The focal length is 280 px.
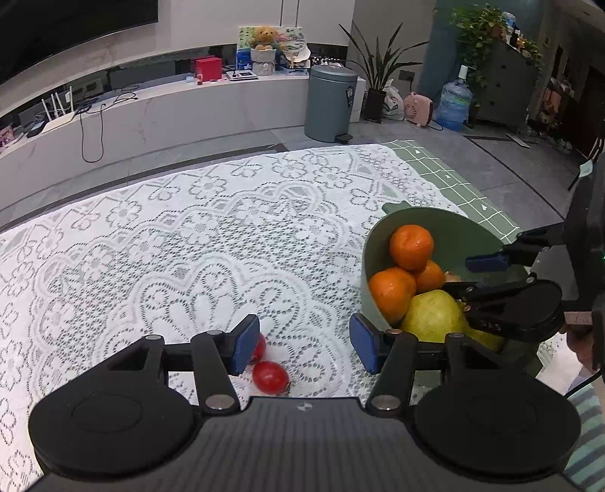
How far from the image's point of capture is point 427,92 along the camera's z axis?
199.4 centimetres

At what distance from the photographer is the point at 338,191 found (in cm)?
42.9

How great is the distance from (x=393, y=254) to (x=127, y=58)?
1.66m

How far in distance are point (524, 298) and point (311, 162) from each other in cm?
40.9

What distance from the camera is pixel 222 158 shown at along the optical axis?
127.6 cm

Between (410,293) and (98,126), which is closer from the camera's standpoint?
(410,293)

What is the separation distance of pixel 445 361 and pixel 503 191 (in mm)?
1789

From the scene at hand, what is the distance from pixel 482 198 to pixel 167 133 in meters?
1.41

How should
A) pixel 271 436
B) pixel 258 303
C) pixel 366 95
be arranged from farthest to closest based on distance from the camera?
pixel 366 95 → pixel 258 303 → pixel 271 436

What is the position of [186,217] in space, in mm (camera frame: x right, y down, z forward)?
(-162, -50, 361)

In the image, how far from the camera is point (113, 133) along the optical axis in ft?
3.55

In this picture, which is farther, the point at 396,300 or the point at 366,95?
the point at 366,95

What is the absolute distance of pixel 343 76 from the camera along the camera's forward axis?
118.5 centimetres

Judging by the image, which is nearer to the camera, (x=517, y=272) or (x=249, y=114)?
(x=517, y=272)

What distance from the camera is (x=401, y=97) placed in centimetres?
190.4

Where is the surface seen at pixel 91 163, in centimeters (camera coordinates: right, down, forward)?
(-111.7, -47.1, 111.0)

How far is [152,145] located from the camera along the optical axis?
4.073 ft

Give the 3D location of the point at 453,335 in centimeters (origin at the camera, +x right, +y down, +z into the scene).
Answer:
(5.6, 3.1, 9.3)

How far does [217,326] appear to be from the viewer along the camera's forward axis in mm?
260

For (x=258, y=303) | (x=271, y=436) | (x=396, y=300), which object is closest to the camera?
(x=271, y=436)

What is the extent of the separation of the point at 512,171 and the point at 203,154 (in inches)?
82.86

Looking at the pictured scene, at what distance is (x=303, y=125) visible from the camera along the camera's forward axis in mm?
1571

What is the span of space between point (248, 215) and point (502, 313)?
315mm
